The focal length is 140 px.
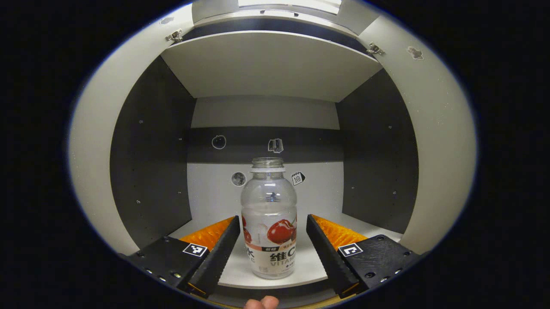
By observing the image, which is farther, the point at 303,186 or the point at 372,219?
the point at 303,186

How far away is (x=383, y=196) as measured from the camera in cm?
21.9

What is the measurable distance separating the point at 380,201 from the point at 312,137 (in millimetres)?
262

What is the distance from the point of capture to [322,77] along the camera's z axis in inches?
10.70

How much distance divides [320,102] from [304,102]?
2.28 inches

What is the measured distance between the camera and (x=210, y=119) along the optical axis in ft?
1.104

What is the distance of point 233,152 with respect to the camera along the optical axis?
33.9 cm

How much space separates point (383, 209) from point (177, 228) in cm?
47.8

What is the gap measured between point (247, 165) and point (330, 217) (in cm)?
31.0

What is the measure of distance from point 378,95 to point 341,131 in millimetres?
190

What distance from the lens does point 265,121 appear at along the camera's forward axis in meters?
0.356

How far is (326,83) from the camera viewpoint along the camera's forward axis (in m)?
0.297

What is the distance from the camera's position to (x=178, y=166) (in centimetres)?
28.3

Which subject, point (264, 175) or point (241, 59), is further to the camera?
point (241, 59)

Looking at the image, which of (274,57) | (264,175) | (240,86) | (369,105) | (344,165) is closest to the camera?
(264,175)

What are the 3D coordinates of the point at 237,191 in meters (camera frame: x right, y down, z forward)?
(-0.096, 0.103, 0.338)

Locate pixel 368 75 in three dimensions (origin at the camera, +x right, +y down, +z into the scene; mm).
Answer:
(231, -227, 220)

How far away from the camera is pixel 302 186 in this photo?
1.193 feet

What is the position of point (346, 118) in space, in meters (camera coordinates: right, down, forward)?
(0.217, -0.130, 0.357)

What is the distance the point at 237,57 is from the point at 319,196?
0.448 m

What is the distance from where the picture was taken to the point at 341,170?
0.384m

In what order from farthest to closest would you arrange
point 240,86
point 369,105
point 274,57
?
point 240,86, point 369,105, point 274,57

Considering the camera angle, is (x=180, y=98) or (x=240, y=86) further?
(x=240, y=86)
